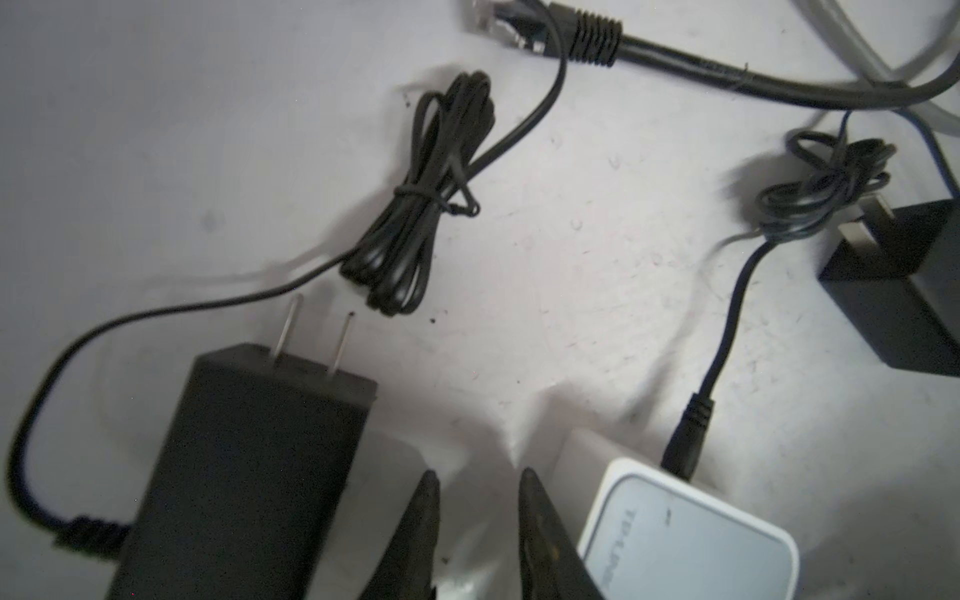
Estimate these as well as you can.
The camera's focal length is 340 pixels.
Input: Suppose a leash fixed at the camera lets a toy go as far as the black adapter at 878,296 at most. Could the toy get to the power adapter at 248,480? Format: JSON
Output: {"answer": "yes"}
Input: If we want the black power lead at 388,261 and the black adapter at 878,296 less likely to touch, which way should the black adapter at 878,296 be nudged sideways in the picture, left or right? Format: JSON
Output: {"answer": "right"}
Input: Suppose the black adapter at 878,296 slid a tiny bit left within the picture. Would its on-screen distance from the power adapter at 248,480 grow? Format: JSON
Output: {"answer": "no"}
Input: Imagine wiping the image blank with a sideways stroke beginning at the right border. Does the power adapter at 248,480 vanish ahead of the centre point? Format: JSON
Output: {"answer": "no"}
